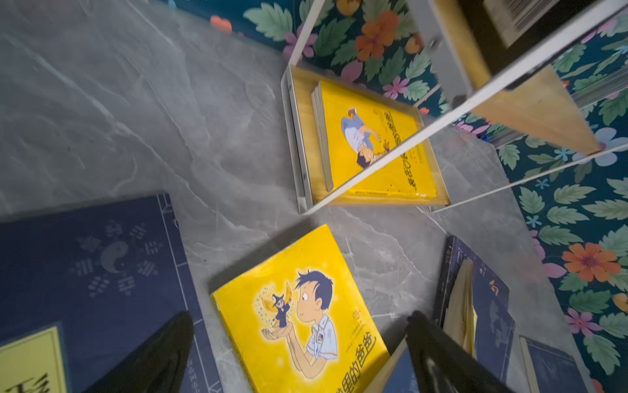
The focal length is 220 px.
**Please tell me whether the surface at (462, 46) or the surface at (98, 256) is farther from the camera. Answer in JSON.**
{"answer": "surface at (98, 256)"}

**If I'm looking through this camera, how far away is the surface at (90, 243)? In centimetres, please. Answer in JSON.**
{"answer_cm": 17.5}

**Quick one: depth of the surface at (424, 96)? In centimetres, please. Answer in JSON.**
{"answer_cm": 52.9}

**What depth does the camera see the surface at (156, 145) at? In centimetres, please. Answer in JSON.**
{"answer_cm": 23.3}

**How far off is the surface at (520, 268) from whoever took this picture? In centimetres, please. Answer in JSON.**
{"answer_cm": 50.8}

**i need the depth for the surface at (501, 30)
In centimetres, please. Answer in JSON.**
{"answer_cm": 12.7}

